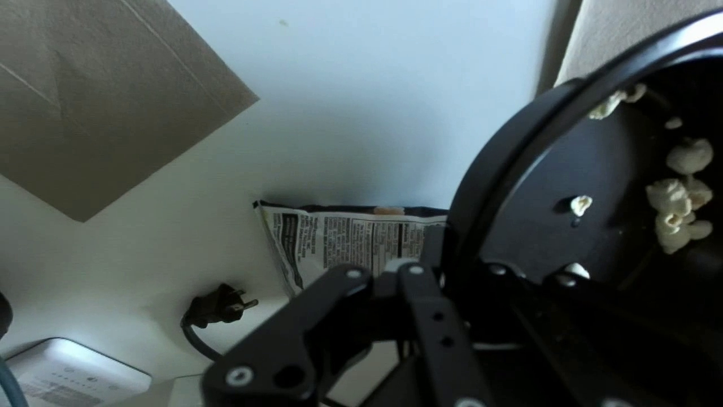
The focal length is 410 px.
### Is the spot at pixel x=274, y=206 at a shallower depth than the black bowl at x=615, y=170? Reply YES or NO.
NO

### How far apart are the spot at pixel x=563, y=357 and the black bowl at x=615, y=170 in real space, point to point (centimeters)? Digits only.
11.7

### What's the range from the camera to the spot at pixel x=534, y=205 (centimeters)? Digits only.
16.7

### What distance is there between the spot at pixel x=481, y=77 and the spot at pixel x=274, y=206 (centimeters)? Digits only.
15.1

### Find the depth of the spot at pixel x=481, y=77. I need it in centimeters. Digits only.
21.7

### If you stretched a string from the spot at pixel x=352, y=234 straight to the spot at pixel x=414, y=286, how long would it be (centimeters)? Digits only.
16.0

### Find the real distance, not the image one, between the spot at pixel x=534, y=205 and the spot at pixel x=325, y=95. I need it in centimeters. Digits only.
12.1

